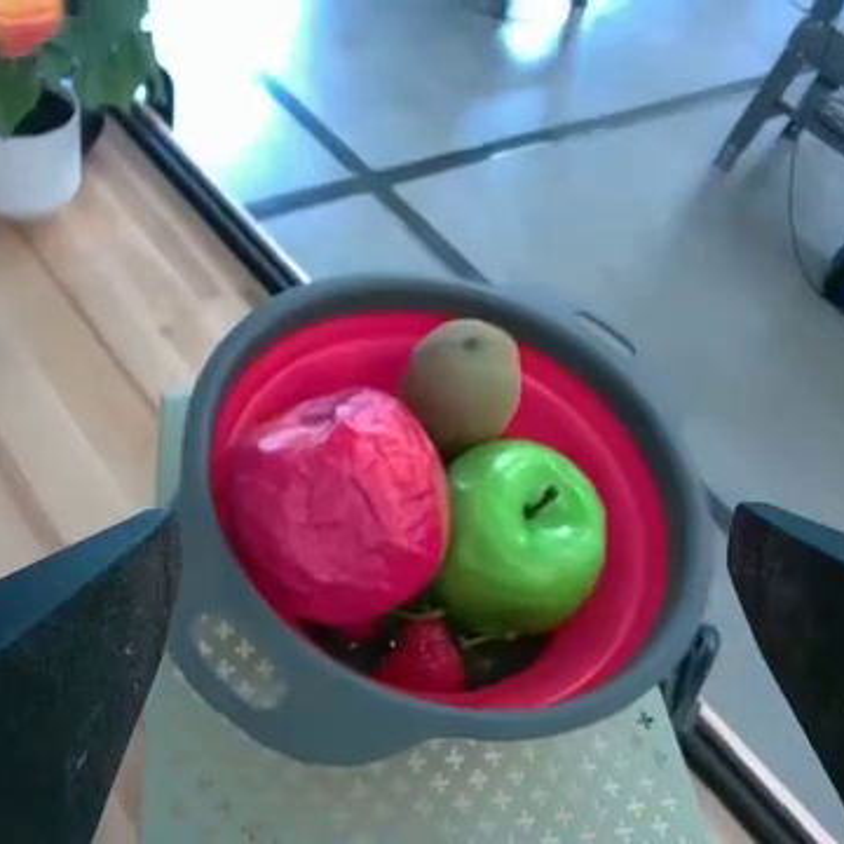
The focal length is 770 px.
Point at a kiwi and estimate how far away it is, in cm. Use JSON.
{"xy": [463, 383], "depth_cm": 30.1}
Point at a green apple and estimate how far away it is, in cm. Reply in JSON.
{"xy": [526, 559], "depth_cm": 27.7}
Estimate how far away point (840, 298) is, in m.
2.421
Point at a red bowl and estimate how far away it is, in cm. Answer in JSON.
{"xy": [343, 352], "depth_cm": 33.7}
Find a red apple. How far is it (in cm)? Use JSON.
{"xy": [331, 467], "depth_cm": 23.3}
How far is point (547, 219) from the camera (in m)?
2.321
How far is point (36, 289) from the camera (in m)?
0.556
